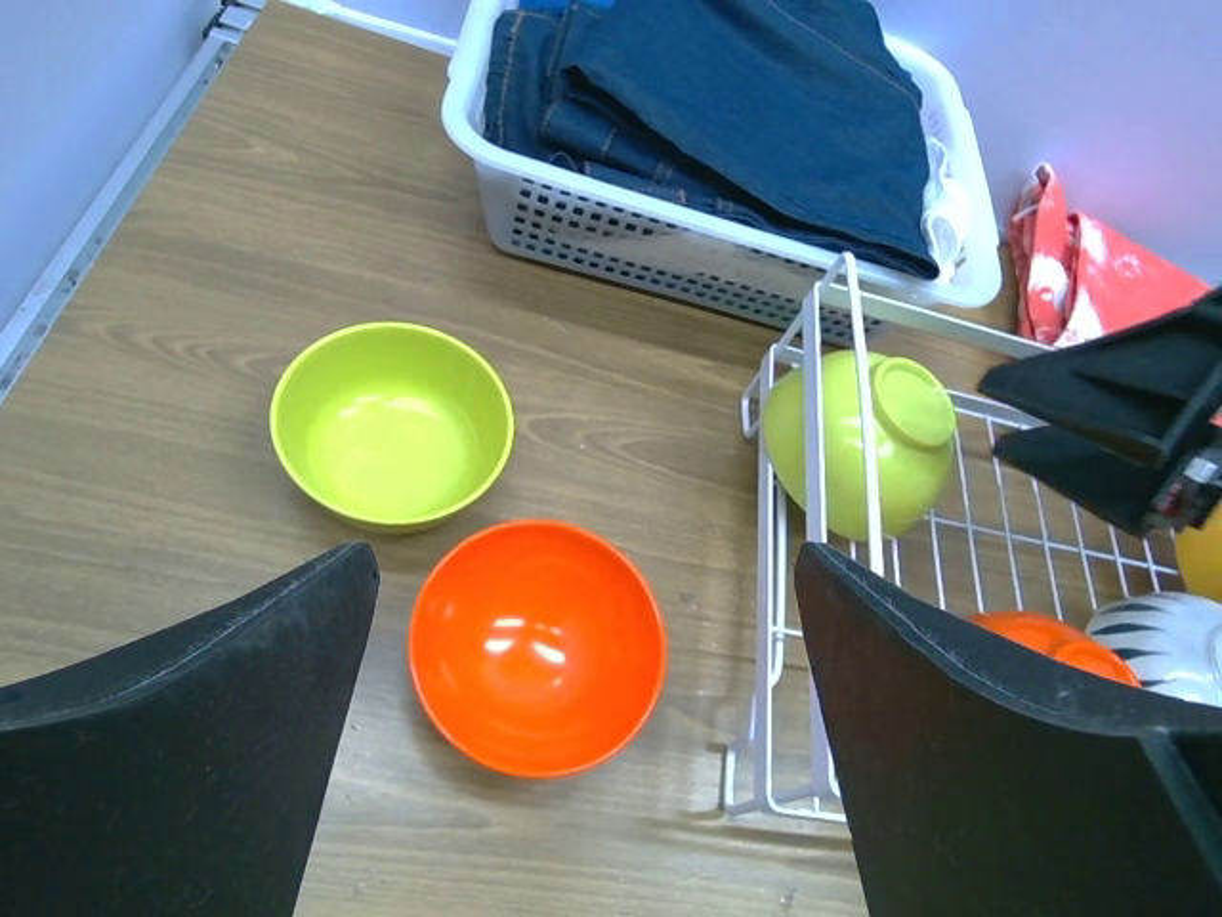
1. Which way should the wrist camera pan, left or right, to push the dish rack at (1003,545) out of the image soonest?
left
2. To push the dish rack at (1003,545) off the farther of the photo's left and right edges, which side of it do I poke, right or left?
right
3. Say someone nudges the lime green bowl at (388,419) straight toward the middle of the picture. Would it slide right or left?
right
